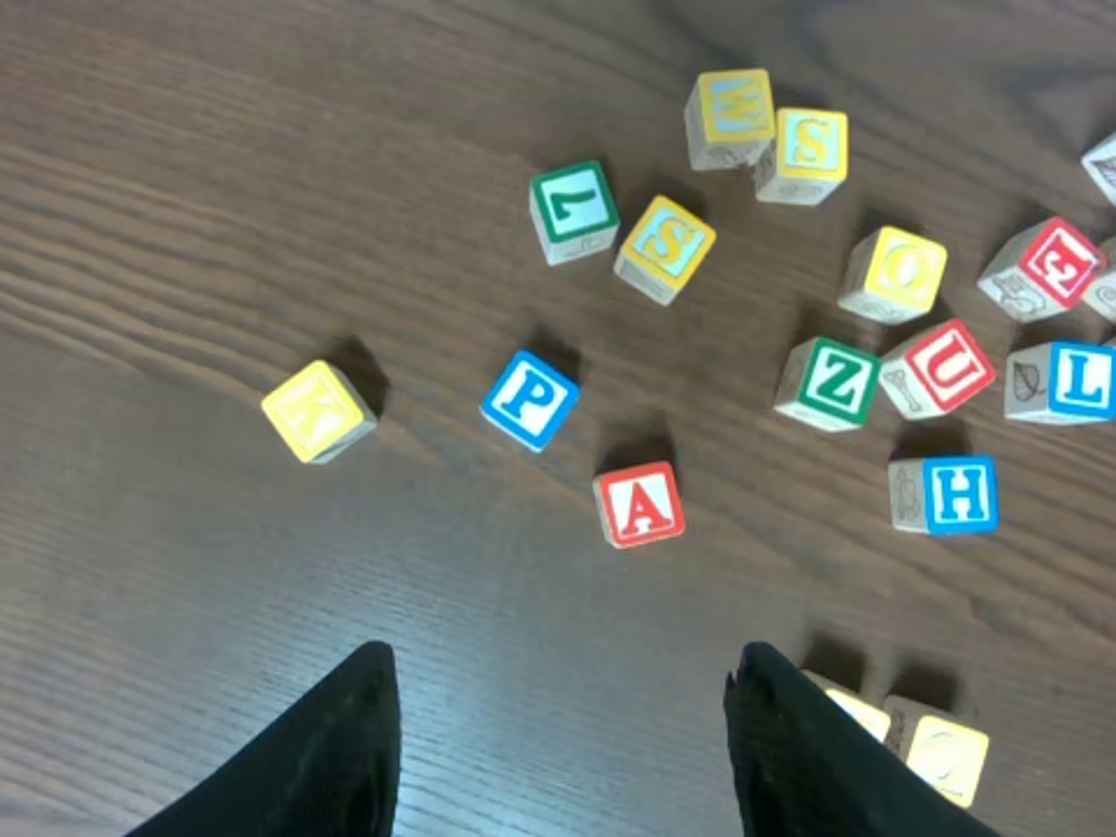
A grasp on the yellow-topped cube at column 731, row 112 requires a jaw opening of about 3.5 centimetres.
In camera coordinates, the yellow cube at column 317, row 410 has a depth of 29.7 centimetres.
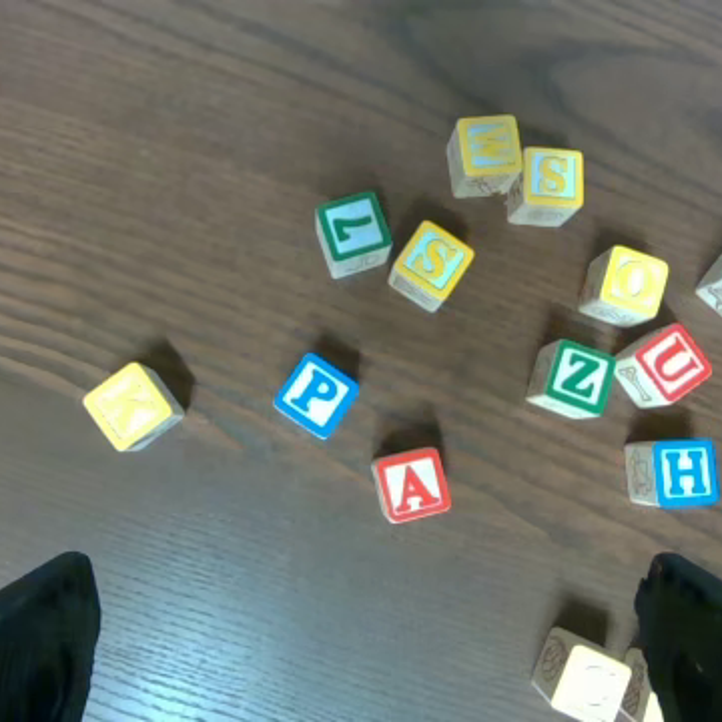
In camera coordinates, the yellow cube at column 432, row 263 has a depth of 31.4 centimetres.
